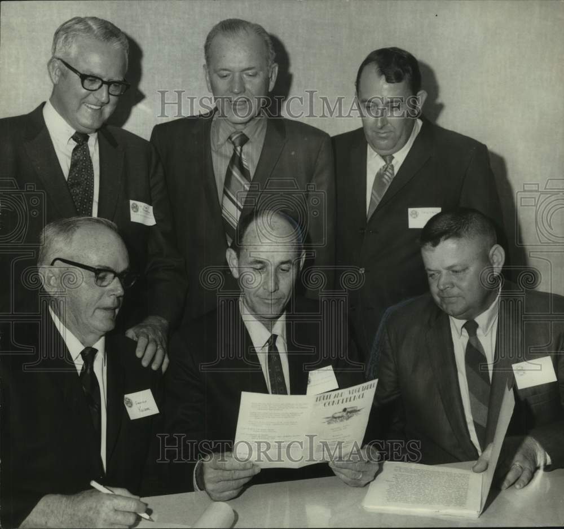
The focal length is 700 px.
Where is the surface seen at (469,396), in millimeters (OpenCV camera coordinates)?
(838, 589, 3113)

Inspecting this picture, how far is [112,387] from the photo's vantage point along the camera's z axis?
2844mm

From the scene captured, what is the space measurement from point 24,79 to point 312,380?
1.79 metres

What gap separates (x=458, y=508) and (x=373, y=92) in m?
1.77

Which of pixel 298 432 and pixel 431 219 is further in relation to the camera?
pixel 431 219

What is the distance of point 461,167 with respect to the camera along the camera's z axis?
125 inches

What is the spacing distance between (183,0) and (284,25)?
0.45 m

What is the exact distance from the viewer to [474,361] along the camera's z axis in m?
3.13

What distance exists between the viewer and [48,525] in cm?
257

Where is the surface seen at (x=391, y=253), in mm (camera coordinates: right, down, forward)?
(496, -50, 3148)

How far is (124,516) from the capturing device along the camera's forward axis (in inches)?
96.3

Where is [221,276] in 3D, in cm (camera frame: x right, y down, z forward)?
(-26, 5, 306)

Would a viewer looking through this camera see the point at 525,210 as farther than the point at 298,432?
Yes

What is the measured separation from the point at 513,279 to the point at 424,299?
43 cm

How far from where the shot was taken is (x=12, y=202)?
2965 mm

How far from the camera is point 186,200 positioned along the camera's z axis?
3.10 m

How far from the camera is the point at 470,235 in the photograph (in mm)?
3094

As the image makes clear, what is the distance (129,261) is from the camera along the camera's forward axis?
2.96 meters

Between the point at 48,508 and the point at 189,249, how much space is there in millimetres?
1191

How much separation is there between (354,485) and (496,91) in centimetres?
189
